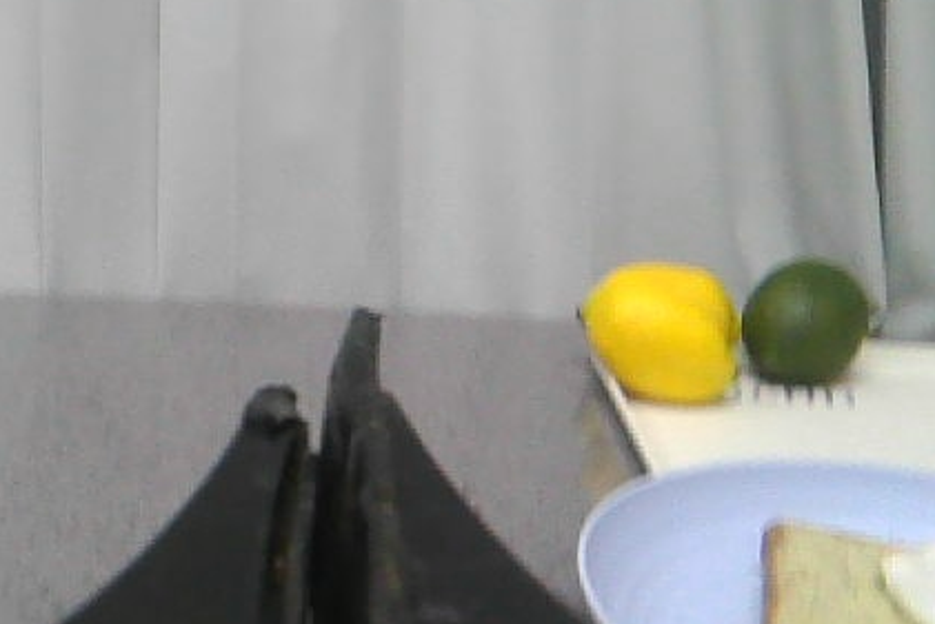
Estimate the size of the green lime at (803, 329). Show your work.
True size ≈ 7.3 cm
Edges: (795, 382), (815, 260)
Size in the image = √((815 − 795)² + (382 − 260)²) = 124 px
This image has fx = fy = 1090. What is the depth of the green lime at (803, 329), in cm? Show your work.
Depth = focal length × true size ÷ size in the image = 1090 × 7.3 ÷ 124 = 64.2 cm
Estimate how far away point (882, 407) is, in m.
0.597
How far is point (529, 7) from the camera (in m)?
0.766
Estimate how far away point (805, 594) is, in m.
0.344
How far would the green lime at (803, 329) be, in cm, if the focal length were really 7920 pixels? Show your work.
Depth = focal length × true size ÷ size in the image = 7920 × 7.3 ÷ 124 = 466.3 cm
